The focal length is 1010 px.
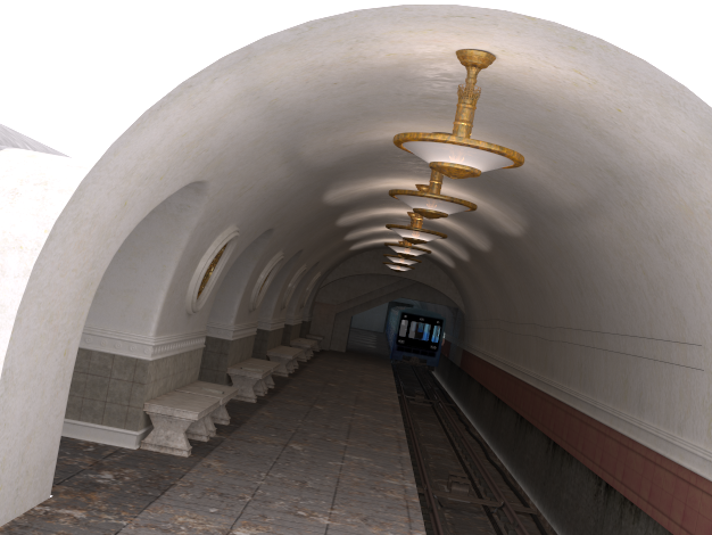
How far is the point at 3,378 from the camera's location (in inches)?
260

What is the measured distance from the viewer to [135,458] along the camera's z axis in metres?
10.4

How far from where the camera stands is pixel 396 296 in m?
37.8

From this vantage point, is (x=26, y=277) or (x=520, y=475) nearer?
(x=26, y=277)

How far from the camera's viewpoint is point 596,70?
282 inches

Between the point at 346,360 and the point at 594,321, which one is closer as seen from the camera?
the point at 594,321

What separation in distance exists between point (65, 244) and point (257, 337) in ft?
52.5

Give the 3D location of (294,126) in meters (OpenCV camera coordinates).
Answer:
(-0.59, -1.34, 9.69)

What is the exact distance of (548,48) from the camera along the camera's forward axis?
712 centimetres

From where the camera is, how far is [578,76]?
24.6ft

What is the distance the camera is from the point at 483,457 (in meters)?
23.1

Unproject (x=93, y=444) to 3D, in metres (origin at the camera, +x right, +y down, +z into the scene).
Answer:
(-2.79, 1.88, 10.68)

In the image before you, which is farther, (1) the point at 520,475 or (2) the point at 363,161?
(1) the point at 520,475

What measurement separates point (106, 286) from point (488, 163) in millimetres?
5093

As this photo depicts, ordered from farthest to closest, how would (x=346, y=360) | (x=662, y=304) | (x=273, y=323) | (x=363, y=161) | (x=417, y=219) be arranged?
(x=346, y=360) > (x=273, y=323) > (x=417, y=219) > (x=363, y=161) > (x=662, y=304)

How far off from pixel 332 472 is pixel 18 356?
547 cm

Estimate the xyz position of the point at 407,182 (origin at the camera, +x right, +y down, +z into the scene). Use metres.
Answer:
(0.82, -1.34, 16.10)

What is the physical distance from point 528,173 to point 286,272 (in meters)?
11.4

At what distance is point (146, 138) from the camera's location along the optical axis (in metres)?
7.03

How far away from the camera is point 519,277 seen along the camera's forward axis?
19650 millimetres

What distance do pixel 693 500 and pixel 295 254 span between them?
1361 cm

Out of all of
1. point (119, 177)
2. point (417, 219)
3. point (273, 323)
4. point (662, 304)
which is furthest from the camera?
point (273, 323)

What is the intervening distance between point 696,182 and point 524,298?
1249cm
